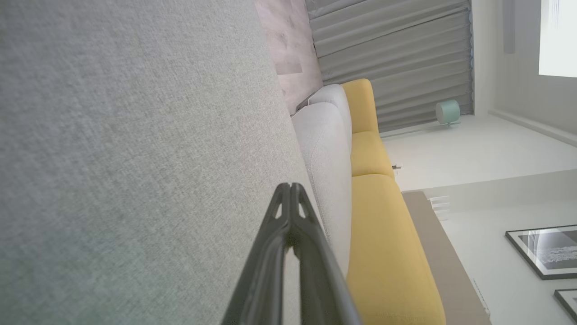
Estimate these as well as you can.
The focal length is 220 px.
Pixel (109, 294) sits 9.7 centimeters from the camera.
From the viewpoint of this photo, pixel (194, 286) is 13.7 centimeters away.
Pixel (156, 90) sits 13.2 centimeters from the camera.
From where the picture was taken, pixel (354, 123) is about 278.0 centimeters away.
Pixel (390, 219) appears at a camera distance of 118.4 centimeters.
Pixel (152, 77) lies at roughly 13.1 centimeters from the camera.
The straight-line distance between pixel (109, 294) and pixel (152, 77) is 11.8 centimeters.
